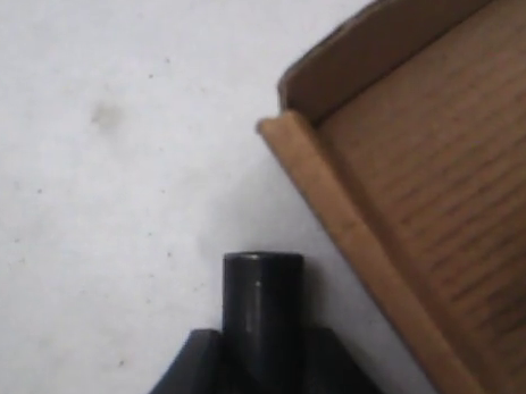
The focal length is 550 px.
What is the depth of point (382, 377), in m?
0.12
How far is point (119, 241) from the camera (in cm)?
12.7
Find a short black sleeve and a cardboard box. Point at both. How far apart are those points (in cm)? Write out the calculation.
Short black sleeve: pixel (263, 309), depth ≈ 11.1 cm
Cardboard box: pixel (467, 161), depth ≈ 12.4 cm
Gap across the image ≈ 5.5 cm
Depth gap = 12.4 - 11.1 = 1.3 cm
Distance = √(gap across the image² + depth gap²) = √(5.5² + 1.3²) = 5.7 cm
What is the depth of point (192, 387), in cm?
8.9
